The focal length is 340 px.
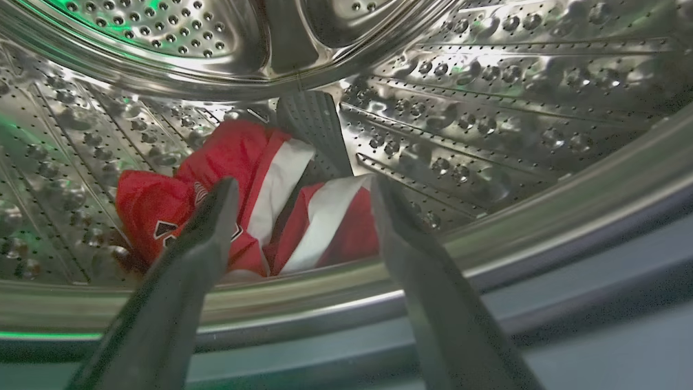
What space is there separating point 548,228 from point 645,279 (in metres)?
0.035

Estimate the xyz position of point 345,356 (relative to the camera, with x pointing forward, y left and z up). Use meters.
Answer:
(0.163, 0.001, -0.074)

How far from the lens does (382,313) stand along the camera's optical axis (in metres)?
0.167

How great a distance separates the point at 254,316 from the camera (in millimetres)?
163

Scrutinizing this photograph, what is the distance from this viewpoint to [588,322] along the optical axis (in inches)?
5.43

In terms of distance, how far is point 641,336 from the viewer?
5.05 inches

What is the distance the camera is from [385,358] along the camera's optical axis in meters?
0.161

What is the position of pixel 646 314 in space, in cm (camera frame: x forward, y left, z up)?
(12.9, -10.5, -4.2)

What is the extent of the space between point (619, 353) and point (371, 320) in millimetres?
93

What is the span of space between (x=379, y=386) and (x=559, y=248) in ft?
0.314

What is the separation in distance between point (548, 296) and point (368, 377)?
8.2 cm

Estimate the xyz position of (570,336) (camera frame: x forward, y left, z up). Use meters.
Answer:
(0.140, -0.084, -0.053)

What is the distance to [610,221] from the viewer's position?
14.2 centimetres

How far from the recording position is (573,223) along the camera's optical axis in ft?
0.494

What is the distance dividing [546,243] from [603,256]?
20mm

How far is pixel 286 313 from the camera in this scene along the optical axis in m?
0.166

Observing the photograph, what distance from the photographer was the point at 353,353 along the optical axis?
0.535 feet

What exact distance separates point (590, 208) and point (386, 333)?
10.2 centimetres
